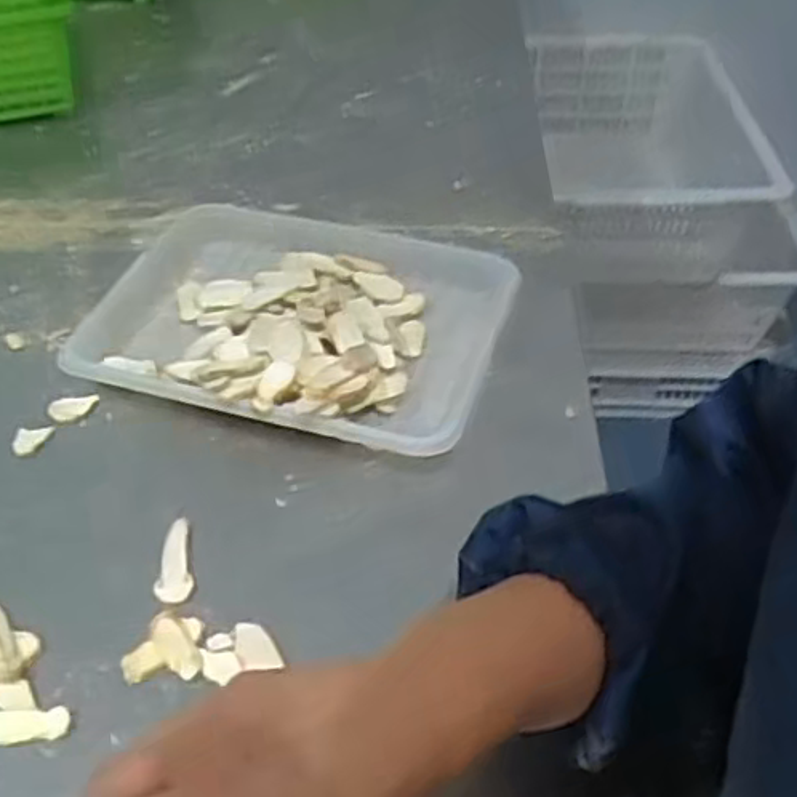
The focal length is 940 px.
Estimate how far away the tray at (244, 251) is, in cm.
63.7
